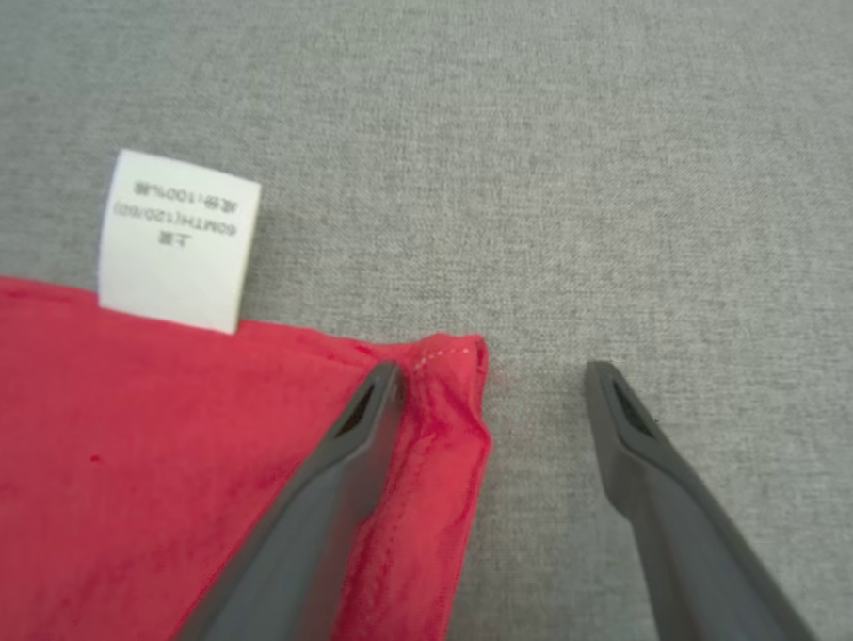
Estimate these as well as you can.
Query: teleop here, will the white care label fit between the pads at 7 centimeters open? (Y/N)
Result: Y
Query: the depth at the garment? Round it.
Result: 9 centimeters
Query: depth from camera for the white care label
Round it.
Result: 9 centimeters
